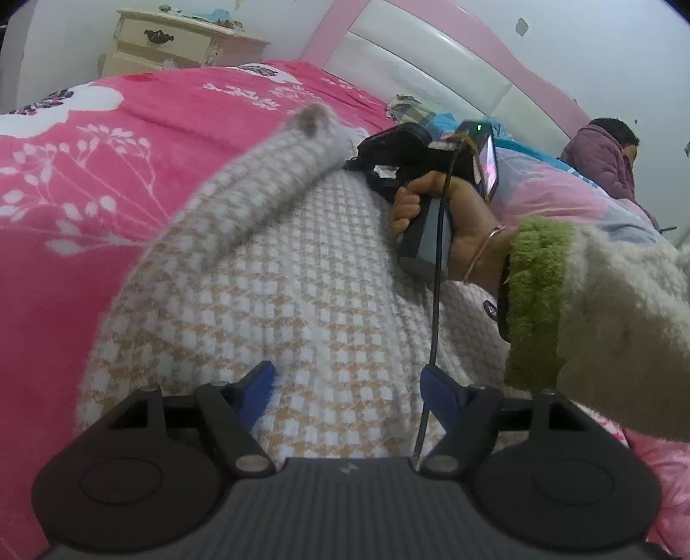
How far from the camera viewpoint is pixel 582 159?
753mm

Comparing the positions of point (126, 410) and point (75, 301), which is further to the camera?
point (75, 301)

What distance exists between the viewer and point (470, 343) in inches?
10.31

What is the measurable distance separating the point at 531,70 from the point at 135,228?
1457mm

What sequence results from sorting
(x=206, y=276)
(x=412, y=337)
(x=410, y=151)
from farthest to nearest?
(x=410, y=151) → (x=412, y=337) → (x=206, y=276)

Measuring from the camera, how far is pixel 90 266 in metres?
0.141

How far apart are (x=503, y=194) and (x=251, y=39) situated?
1.012 meters

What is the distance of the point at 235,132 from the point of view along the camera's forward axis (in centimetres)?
33.5

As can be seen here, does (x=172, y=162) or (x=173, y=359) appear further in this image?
(x=172, y=162)

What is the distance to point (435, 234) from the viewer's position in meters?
0.241

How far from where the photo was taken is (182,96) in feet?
1.106

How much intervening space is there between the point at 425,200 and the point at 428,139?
7.6cm

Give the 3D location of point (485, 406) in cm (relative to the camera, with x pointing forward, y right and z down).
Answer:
(8.4, 4.0, 3.3)

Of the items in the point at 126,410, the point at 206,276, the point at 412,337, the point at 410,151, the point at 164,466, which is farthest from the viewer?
the point at 410,151

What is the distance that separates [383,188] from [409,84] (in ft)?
3.299

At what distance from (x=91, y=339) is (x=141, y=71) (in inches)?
47.96

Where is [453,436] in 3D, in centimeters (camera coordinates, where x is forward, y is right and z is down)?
(6.9, 2.5, 3.4)

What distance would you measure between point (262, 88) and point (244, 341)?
1.906 feet

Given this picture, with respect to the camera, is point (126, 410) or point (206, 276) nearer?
point (126, 410)

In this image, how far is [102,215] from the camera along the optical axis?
0.542 ft

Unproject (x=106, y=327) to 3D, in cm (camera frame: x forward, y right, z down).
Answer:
(10.8, -10.2, 1.5)

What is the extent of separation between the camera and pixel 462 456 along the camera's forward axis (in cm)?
6.1

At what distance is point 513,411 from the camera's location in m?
0.082
